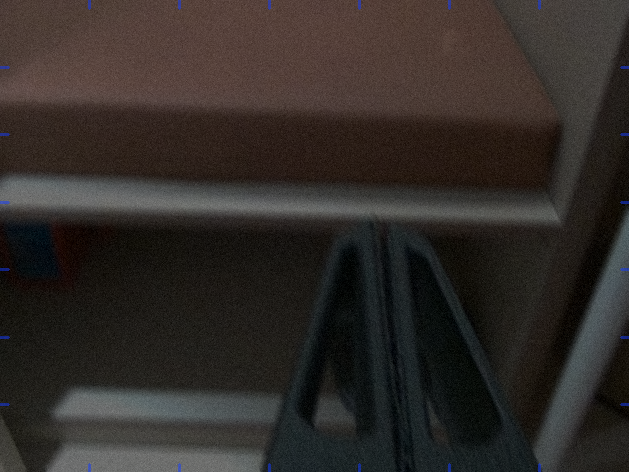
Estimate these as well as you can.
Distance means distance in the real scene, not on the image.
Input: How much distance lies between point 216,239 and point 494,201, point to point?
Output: about 64.0 cm
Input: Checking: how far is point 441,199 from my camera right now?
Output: about 70.3 cm
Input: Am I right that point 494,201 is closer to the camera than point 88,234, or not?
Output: yes
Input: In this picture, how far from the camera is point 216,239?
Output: about 121.6 cm
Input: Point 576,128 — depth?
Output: about 64.2 cm
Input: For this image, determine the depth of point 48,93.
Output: about 67.5 cm
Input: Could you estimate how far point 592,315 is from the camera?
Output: about 65.5 cm
